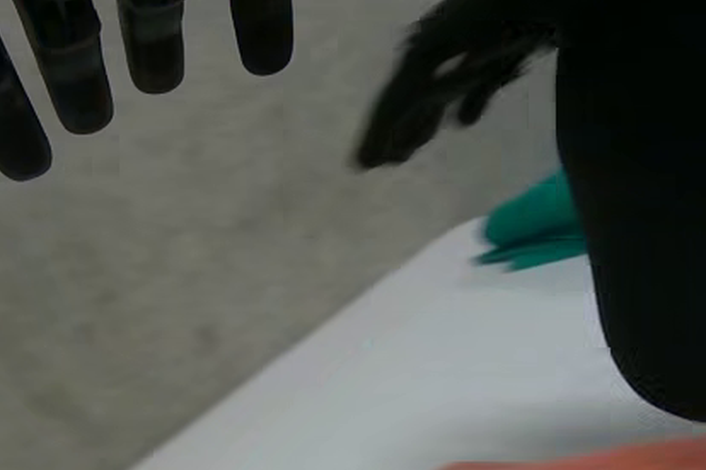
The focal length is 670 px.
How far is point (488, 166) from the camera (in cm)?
102.9
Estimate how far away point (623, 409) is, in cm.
36.8
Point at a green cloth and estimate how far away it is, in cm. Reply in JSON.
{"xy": [534, 230], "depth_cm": 63.5}
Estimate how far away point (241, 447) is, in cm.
60.3
